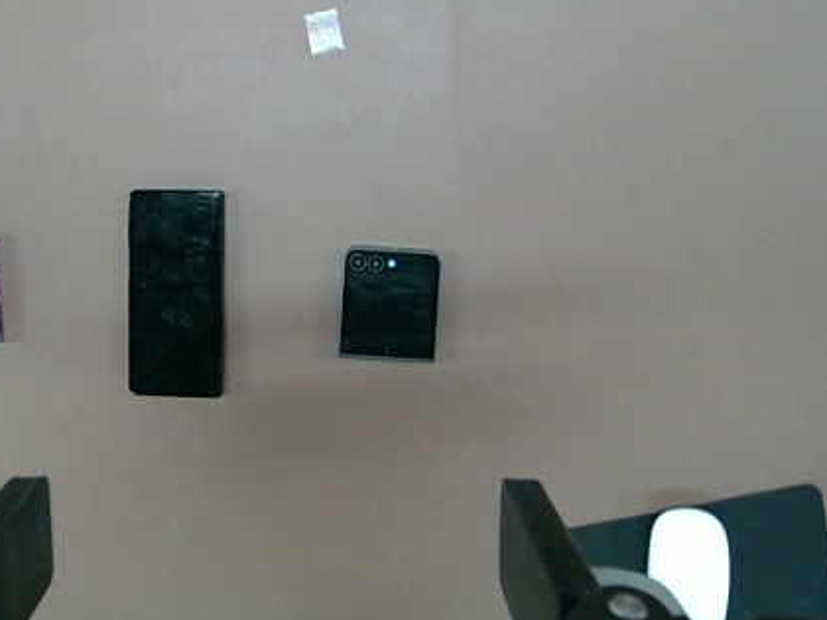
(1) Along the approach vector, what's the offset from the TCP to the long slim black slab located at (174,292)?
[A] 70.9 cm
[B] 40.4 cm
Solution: [B]
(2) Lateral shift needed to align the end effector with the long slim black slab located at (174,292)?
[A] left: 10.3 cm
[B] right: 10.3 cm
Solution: [A]
